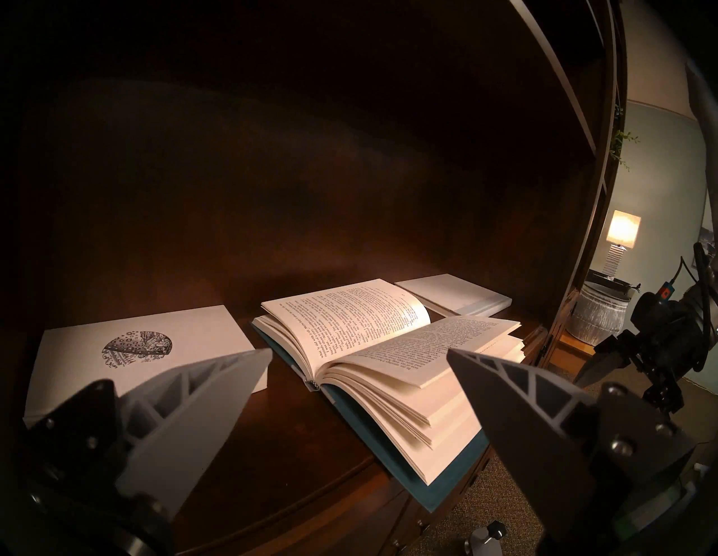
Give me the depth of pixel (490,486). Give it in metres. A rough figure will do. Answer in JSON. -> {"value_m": 0.94}
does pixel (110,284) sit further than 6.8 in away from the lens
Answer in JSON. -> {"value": true}
